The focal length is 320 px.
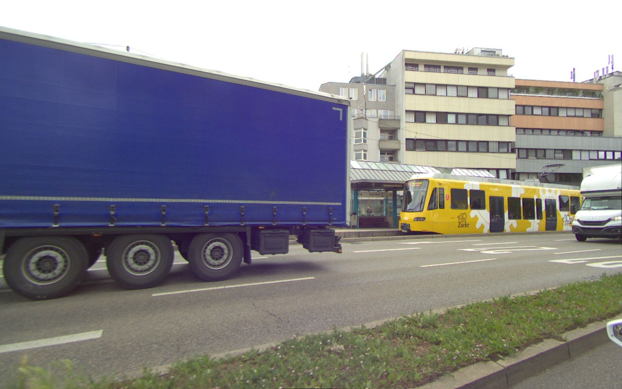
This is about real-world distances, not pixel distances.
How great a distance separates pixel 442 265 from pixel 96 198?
7392mm

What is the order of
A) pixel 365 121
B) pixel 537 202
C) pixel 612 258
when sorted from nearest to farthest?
1. pixel 365 121
2. pixel 612 258
3. pixel 537 202

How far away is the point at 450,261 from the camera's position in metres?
8.36

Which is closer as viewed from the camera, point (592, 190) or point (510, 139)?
point (592, 190)

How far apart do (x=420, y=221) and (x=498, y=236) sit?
3871 millimetres

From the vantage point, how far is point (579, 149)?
178 ft

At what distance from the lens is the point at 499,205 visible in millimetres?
21010

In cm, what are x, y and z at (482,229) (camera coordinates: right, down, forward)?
(1069, 195, 2012)

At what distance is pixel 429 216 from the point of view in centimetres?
1804

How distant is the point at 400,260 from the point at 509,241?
7.80m

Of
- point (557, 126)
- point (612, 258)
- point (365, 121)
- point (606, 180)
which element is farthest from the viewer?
point (557, 126)

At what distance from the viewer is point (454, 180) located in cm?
1899

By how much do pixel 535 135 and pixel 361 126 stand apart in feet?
189

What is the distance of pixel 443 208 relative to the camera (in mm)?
18468

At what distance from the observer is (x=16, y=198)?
4773mm

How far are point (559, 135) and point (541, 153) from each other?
4.40m

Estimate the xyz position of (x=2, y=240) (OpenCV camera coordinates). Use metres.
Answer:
(-4.74, 0.63, 4.86)

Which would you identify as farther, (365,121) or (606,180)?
(606,180)

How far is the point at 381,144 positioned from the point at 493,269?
1525 inches

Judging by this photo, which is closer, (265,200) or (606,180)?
(265,200)

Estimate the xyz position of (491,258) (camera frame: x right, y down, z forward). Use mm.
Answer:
(4993, 1663, 8946)

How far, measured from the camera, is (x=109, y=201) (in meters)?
5.37

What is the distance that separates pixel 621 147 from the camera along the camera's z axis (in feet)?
183
